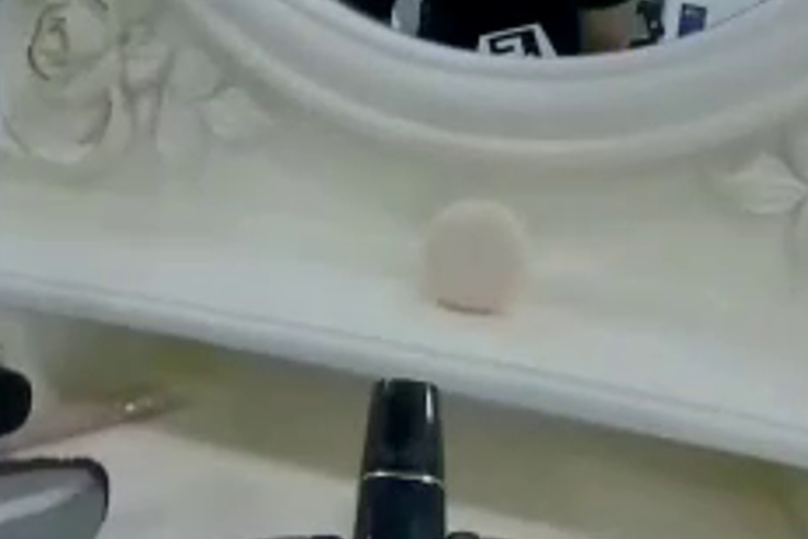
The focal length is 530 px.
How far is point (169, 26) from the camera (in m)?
0.265
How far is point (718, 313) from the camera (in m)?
0.226
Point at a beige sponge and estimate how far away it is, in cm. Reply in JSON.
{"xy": [466, 257], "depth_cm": 19.0}
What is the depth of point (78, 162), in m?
0.306
